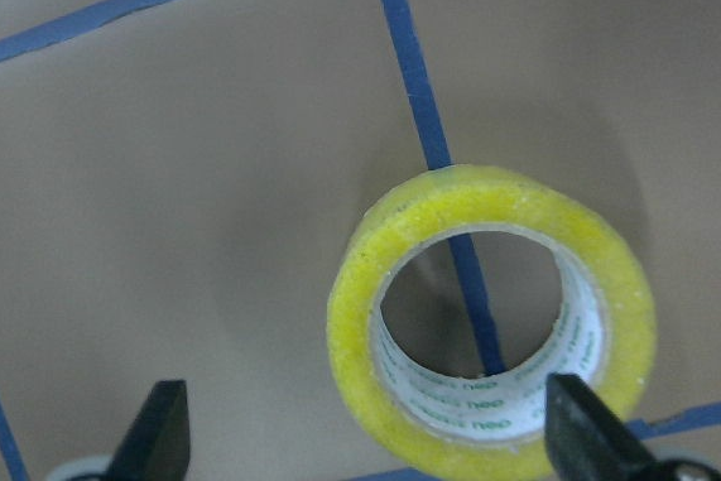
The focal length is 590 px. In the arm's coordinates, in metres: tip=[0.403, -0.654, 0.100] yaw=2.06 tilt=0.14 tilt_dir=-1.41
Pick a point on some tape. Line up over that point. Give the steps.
Tape: pixel (461, 429)
Where the gripper would land: (372, 327)
Offset right in the picture: about 0.033 m
Offset up in the picture: about -0.042 m
Picture right, in the arm's axes = (cos(yaw), sin(yaw)) = (cos(2.06), sin(2.06)) = (-0.470, 0.883)
Picture up, in the arm's axes = (-sin(yaw), cos(yaw)) = (-0.883, -0.470)
Move = offset right * picture right + offset up * picture up = 0.033 * (-0.470, 0.883) + (-0.042) * (-0.883, -0.470) = (0.022, 0.049) m
New position = tip + move = (0.403, -0.654) + (0.022, 0.049) = (0.425, -0.605) m
Distance to move = sqrt(0.022^2 + 0.049^2) = 0.054 m
Lined up to begin with (within 0.02 m)? 0.054 >= 0.02, so no
